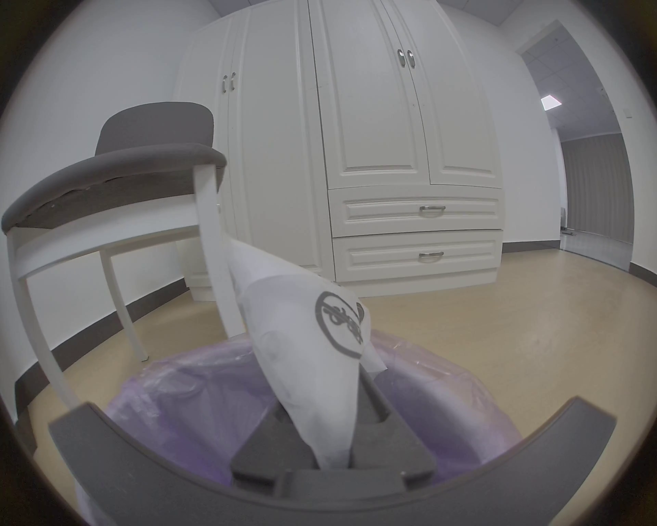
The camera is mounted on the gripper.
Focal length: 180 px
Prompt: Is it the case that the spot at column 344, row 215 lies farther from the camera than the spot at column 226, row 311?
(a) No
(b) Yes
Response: b

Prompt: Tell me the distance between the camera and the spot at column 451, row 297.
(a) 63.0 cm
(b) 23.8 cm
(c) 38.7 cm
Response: a

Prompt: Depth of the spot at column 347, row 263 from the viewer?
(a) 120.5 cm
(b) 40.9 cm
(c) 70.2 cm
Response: c

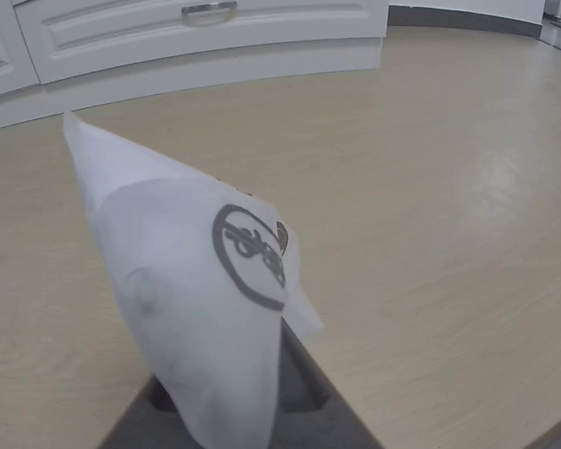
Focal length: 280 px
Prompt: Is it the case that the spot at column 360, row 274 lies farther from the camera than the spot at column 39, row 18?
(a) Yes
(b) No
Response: b

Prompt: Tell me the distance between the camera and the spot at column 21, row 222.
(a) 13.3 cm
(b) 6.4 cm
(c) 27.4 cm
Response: c

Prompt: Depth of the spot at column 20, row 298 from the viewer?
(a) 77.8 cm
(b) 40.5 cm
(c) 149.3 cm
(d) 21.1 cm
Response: d

